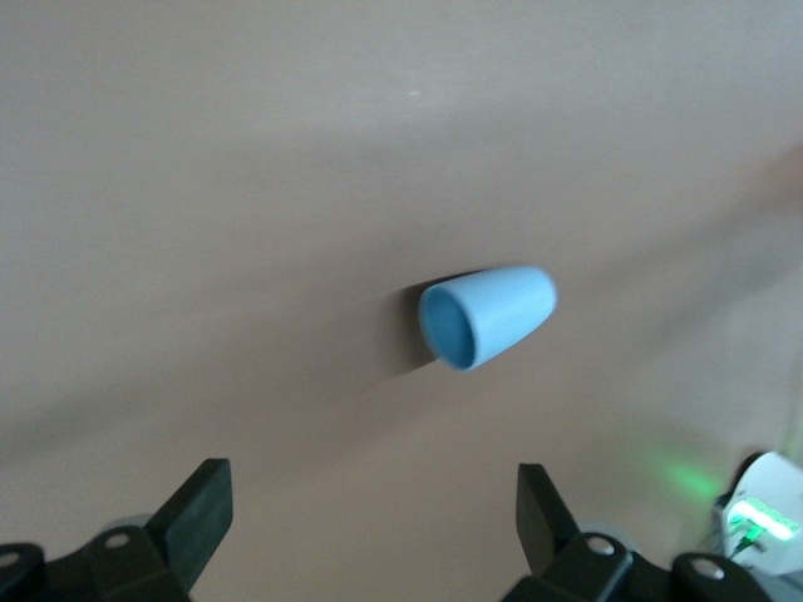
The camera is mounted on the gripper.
| the cup near column 478, row 314 width across (centimetres) | 7.0 |
| real length of the cup near column 478, row 314 (centimetres) | 12.6 |
